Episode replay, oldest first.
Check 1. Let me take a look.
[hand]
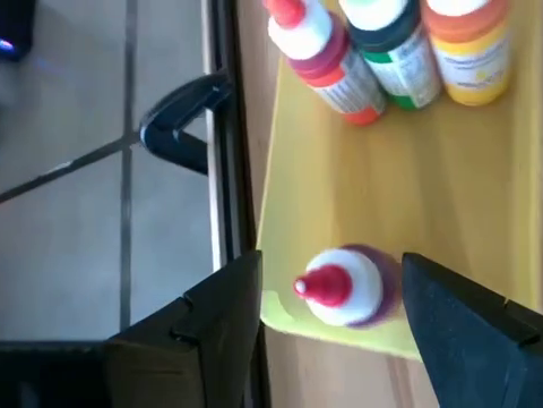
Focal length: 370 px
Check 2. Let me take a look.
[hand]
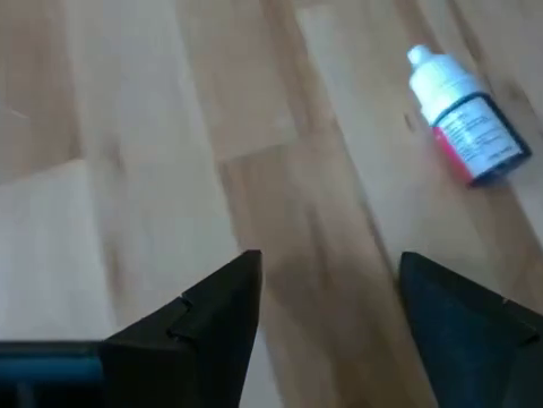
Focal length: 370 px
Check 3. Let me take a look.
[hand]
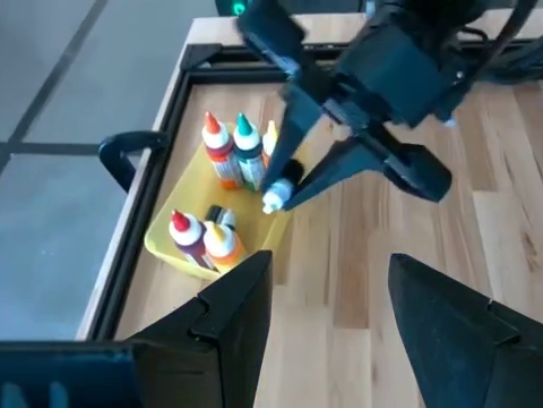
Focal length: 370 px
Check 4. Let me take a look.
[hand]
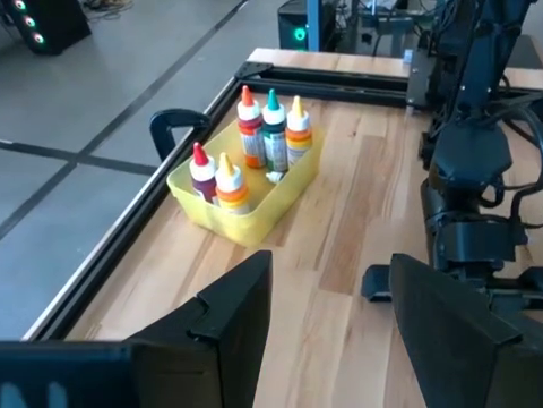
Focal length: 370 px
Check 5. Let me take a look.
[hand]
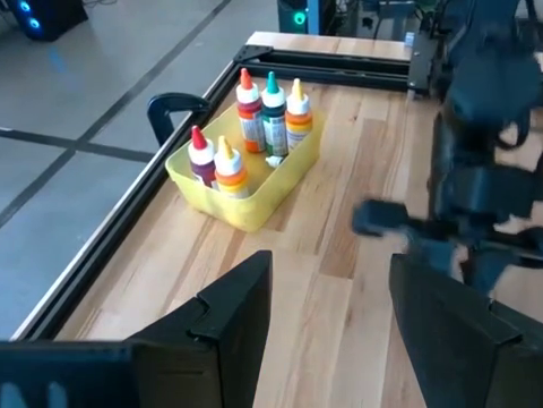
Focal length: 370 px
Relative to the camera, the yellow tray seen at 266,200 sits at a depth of 43.1 centimetres.
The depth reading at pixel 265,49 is 71.7 centimetres.
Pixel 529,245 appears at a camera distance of 28.6 centimetres.
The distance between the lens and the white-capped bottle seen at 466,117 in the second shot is 9.9 centimetres.
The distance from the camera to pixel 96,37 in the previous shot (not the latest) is 336.7 centimetres.
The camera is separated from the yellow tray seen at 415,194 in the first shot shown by 21.4 centimetres.
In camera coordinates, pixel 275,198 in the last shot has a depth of 45.2 centimetres.
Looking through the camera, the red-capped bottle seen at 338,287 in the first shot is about 12.9 centimetres away.
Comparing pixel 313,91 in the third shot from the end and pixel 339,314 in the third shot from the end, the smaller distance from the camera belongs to pixel 313,91 in the third shot from the end.
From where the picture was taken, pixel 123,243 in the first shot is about 174.5 centimetres away.
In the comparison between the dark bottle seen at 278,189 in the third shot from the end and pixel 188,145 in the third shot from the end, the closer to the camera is the dark bottle seen at 278,189 in the third shot from the end.
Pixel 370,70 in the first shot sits 20.0 centimetres from the camera.
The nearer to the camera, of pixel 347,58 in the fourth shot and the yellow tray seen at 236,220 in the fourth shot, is the yellow tray seen at 236,220 in the fourth shot.
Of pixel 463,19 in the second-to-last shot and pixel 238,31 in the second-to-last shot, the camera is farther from pixel 238,31 in the second-to-last shot.
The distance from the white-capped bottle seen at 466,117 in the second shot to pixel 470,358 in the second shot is 6.5 centimetres.
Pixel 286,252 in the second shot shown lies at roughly 11.6 centimetres from the camera.
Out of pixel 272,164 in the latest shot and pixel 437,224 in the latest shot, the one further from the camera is pixel 272,164 in the latest shot.
